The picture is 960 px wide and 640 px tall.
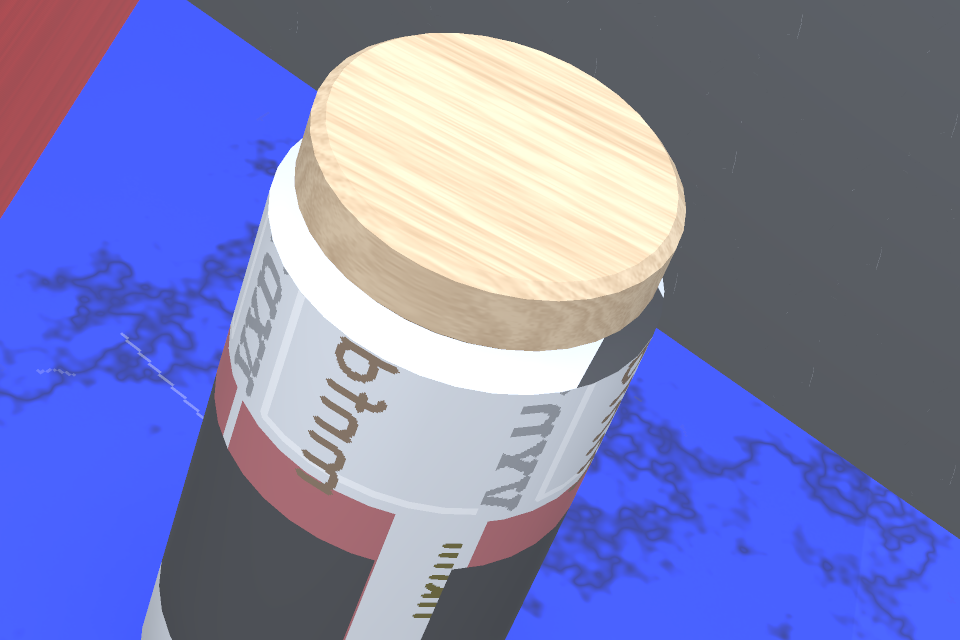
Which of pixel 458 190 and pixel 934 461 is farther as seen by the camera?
pixel 934 461

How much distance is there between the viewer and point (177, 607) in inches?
15.51

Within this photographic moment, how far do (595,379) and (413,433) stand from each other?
0.030 metres

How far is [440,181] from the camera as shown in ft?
1.073

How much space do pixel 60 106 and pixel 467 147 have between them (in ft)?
0.248

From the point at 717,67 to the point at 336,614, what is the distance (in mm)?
434

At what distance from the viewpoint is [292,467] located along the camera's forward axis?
349 millimetres

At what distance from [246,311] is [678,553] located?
17.0 centimetres

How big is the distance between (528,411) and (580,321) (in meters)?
0.018

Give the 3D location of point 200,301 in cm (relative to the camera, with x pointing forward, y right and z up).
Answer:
(50.2, -6.5, 0.4)

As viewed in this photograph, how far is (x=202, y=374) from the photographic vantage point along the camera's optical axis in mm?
486

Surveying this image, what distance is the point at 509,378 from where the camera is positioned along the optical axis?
32.8cm

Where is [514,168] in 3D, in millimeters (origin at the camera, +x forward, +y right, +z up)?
(334, 5, 24)

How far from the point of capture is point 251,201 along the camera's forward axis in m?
0.531

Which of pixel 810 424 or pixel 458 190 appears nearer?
pixel 458 190

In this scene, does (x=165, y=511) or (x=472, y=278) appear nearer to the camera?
(x=472, y=278)

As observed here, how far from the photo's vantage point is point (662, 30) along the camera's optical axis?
2.517 ft

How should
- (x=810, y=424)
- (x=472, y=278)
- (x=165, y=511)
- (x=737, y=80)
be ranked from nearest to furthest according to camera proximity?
1. (x=472, y=278)
2. (x=165, y=511)
3. (x=737, y=80)
4. (x=810, y=424)

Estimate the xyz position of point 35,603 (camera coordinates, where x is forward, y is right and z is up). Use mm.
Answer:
(429, -89, -57)

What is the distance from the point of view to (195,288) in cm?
50.4

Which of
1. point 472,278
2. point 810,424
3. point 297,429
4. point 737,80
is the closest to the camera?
point 472,278

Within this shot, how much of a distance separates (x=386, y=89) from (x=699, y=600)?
0.604 ft

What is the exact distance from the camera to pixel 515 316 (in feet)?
1.048
